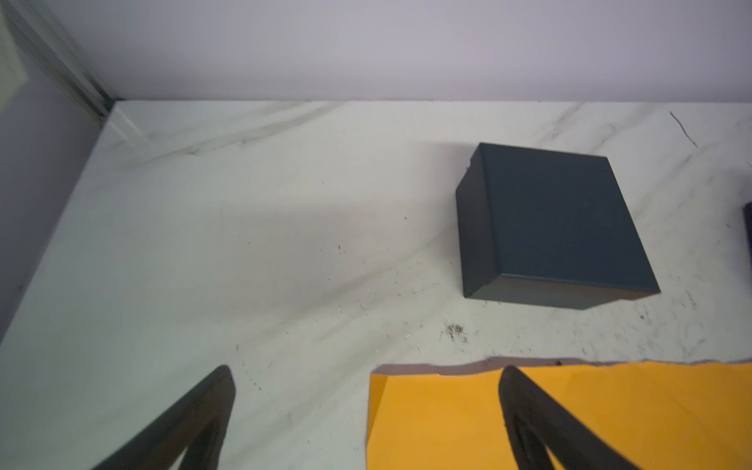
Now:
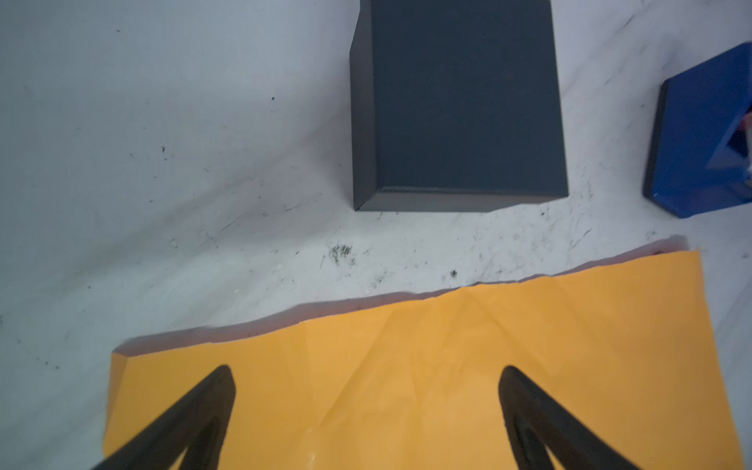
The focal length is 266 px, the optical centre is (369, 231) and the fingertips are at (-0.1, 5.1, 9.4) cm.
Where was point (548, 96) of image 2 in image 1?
[622, 218]
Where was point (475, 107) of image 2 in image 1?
[563, 225]
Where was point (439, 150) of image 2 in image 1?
[540, 251]
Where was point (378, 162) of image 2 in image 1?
[496, 256]
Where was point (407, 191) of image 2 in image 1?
[520, 278]
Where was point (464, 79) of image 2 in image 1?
[552, 207]
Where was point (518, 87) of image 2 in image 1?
[595, 212]
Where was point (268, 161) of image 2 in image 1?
[402, 258]
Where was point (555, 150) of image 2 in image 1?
[637, 256]
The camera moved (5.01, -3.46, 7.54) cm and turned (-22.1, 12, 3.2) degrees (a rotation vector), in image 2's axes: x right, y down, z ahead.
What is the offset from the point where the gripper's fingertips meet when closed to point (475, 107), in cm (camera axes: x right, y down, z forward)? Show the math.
Match in image 1: (563, 225)
Lens distortion: small
Without the rotation = (563, 225) rotated by (22.1, -12, -3.2) degrees = (497, 114)
Shift in x = 497 - 475 = 22 px
Pixels from centre = 497 - 369 = 128 px
Depth = (focal length * move right - pixels from centre * move ahead) / shift = (266 * 5.01 - 128 * 7.54) / 22 = (1332.66 - 965.12) / 22 = 367.54 / 22 = 16.7 cm
Right of the camera ~ 6.6 cm
Down from the camera ~ -7.3 cm
From the fingertips = (right, down, depth) - fingertips = (6.6, -7.3, 16.7) - (-0.1, 5.1, 9.4) = (6.7, -12.4, 7.3) cm
Between the fingers? no
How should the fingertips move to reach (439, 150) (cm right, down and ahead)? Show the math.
Match in image 1: (540, 251)
Lens distortion: small
Without the rotation = (540, 251) rotated by (22.1, -12, -3.2) degrees = (474, 141)
Shift in x = 474 - 439 = 35 px
Pixels from centre = 474 - 369 = 105 px
Depth = (focal length * move right - pixels from centre * move ahead) / shift = (266 * 5.01 - 105 * 7.54) / 35 = (1332.66 - 791.7) / 35 = 540.96 / 35 = 15.5 cm
Right of the camera ~ 4.0 cm
Down from the camera ~ -4.4 cm
From the fingertips = (right, down, depth) - fingertips = (4.0, -4.4, 15.5) - (-0.1, 5.1, 9.4) = (4.1, -9.5, 6.1) cm
Between the fingers? no
